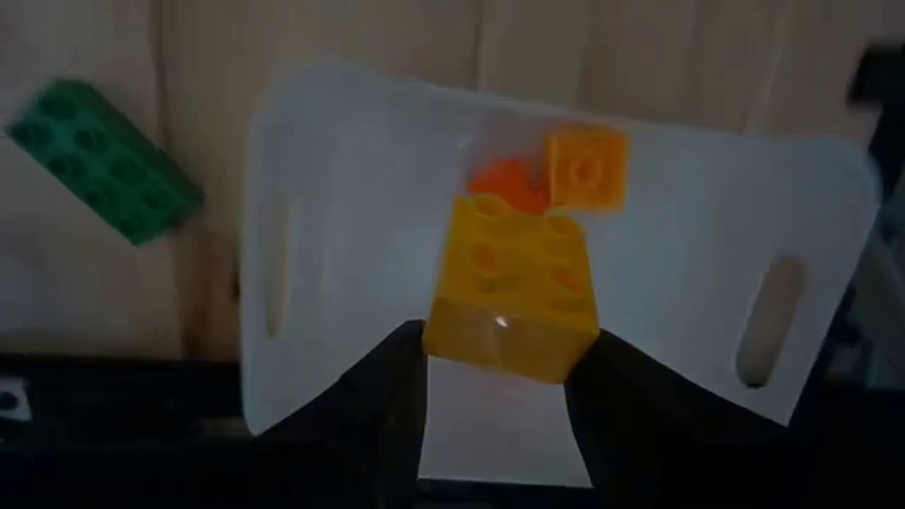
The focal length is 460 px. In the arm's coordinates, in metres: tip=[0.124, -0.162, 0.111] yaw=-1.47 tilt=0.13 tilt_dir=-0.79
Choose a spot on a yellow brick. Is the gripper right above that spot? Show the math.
Yellow brick: at (512, 291)
Where the gripper would land: (497, 338)
Offset right in the image ≈ -0.001 m
Offset up in the image ≈ 0.018 m
Image right, in the arm's axes = (cos(yaw), sin(yaw)) = (cos(-1.47), sin(-1.47)) = (0.101, -0.995)
Image up, in the arm's axes = (-sin(yaw), cos(yaw)) = (0.995, 0.101)
Move = offset right × image right + offset up × image up = -0.001 × (0.101, -0.995) + 0.018 × (0.995, 0.101) = (0.018, 0.003) m
New position = tip + move = (0.124, -0.162) + (0.018, 0.003) = (0.142, -0.159) m
Distance to move = √(0.018² + 0.003²) = 0.018 m
Lined up (within 0.02 m)? 0.018 < 0.02, so yes
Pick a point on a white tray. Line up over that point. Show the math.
White tray: at (352, 212)
Where the gripper would land: (497, 338)
Offset right in the image ≈ -0.047 m
Offset up in the image ≈ 0.010 m
Image right, in the arm's axes = (cos(yaw), sin(yaw)) = (cos(-1.47), sin(-1.47)) = (0.101, -0.995)
Image up, in the arm's axes = (-sin(yaw), cos(yaw)) = (0.995, 0.101)
Move = offset right × image right + offset up × image up = -0.047 × (0.101, -0.995) + 0.010 × (0.995, 0.101) = (0.005, 0.048) m
New position = tip + move = (0.124, -0.162) + (0.005, 0.048) = (0.129, -0.114) m
Distance to move = √(0.005² + 0.048²) = 0.048 m
Already lined up (within 0.02 m)? 0.048 ≥ 0.02, so no
